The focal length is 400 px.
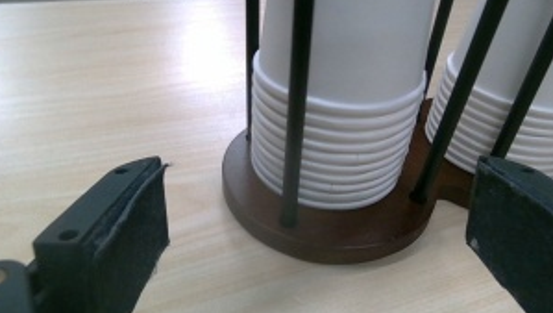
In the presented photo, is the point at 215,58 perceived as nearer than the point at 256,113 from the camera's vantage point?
No

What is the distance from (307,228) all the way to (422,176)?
0.057 meters

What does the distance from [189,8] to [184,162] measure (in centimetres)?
27.2

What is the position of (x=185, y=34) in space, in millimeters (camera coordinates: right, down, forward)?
(-85, -114, 374)

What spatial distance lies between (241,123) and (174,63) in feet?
0.338

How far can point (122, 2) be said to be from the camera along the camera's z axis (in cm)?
43.5

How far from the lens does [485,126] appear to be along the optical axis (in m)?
0.189

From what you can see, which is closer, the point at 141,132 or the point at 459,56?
the point at 459,56

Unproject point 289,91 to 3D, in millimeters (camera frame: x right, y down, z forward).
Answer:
(4, -22, 137)

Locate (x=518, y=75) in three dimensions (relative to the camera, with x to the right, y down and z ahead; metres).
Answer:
(0.105, -0.035, 0.173)

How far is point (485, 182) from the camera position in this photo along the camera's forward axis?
0.299ft

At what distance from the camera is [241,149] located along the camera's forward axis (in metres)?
0.212

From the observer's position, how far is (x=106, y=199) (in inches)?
2.97

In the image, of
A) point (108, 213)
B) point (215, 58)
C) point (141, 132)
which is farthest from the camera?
point (215, 58)

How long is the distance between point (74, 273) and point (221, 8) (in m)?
0.420

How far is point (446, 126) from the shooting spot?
161 millimetres

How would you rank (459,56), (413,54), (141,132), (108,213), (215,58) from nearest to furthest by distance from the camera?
(108,213), (413,54), (459,56), (141,132), (215,58)

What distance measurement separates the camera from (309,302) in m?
0.156

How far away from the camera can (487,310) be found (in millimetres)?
157

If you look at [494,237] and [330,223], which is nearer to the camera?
[494,237]

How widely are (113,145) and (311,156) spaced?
12.7 centimetres

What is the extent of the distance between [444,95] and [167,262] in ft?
0.519

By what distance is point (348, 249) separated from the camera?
165 millimetres
